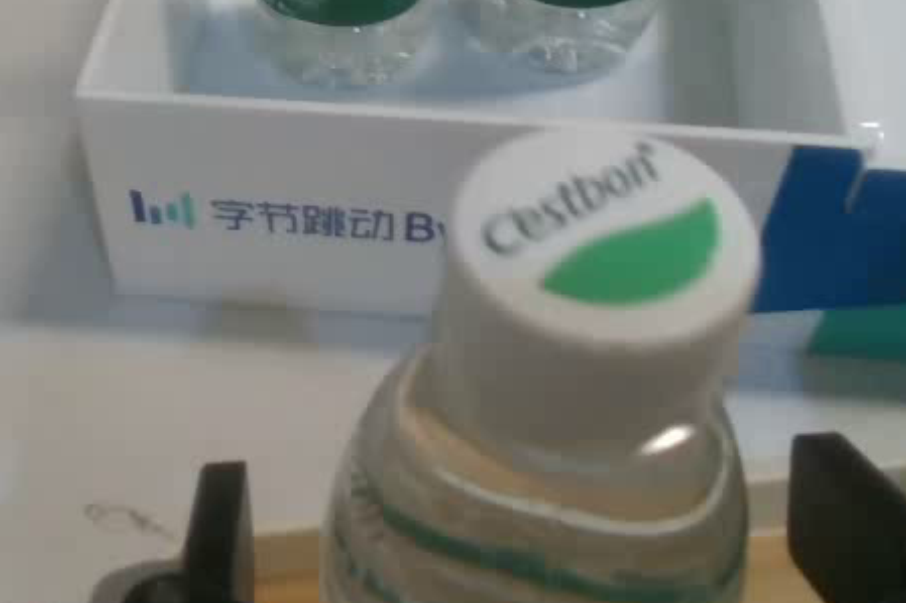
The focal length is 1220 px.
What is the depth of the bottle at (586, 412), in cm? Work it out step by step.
Physical size ≈ 4.3 cm
Endpoints: (372, 402), (727, 419)
Apparent size = √((727 − 372)² + (419 − 402)²) = 355 px
Depth = focal length × physical size / apparent size = 1220 × 4.3 / 355 = 14.8 cm
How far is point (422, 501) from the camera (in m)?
0.144
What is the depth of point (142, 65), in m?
0.372
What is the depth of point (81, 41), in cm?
46.0
